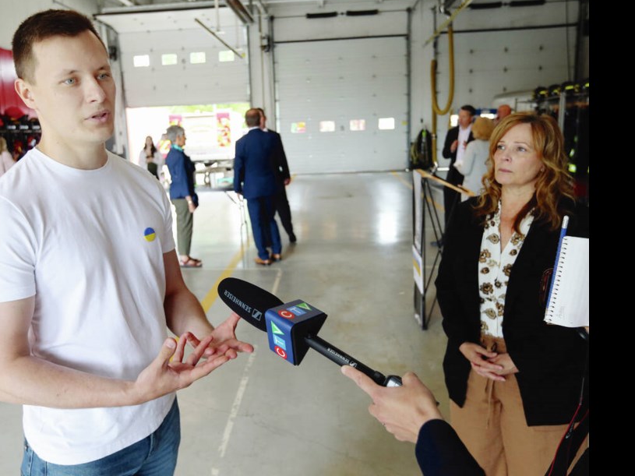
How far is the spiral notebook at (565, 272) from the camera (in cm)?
147.9
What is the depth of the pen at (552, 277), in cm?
153.6
